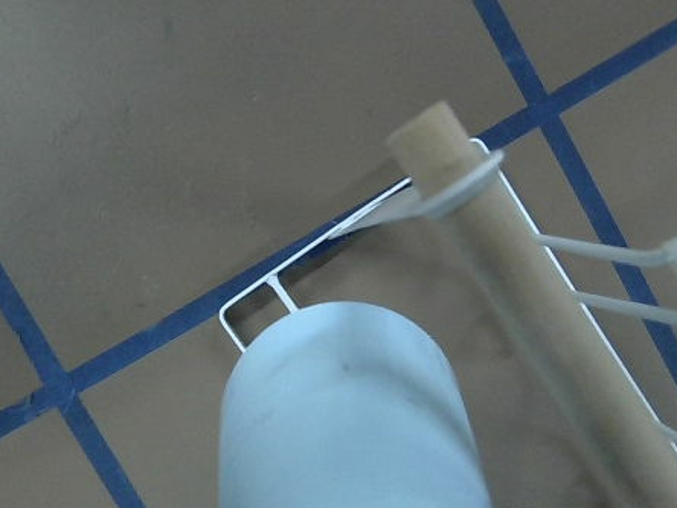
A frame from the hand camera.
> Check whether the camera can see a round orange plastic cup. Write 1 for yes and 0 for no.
0
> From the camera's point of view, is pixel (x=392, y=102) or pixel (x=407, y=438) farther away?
pixel (x=392, y=102)
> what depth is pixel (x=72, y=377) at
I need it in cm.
approximately 28.9 cm
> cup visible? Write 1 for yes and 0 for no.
1
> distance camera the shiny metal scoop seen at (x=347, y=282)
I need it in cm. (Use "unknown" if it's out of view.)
unknown
